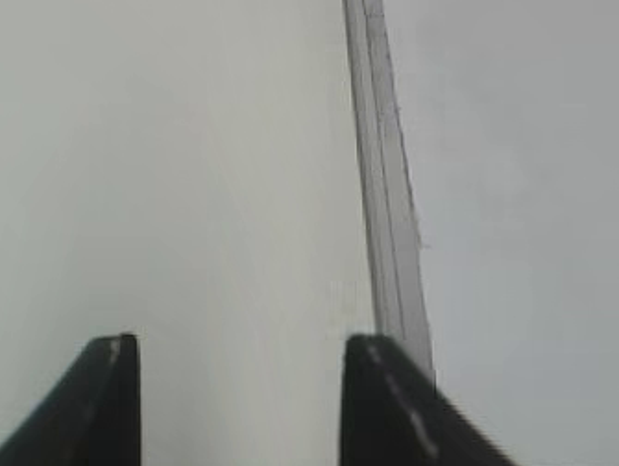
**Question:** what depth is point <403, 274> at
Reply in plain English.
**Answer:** Measured from the camera, point <403, 274> is 41.0 centimetres away.

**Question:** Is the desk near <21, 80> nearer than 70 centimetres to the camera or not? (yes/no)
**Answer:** yes

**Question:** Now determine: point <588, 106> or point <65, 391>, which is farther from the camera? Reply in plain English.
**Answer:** Out of point <588, 106> and point <65, 391>, the one further from the camera is point <588, 106>.

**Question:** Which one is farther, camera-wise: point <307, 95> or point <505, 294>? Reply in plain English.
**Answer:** Of point <307, 95> and point <505, 294>, the more distant from the viewpoint is point <307, 95>.

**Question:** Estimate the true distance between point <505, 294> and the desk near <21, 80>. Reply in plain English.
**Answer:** The segment joining point <505, 294> and the desk near <21, 80> has a length of 26.5 centimetres.

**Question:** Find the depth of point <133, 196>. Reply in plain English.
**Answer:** Point <133, 196> appears at a camera distance of 42.6 centimetres.

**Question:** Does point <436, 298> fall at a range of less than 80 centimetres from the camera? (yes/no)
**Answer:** yes

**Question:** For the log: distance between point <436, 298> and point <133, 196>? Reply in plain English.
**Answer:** Point <133, 196> lies at a distance from point <436, 298> of about 14.6 centimetres.

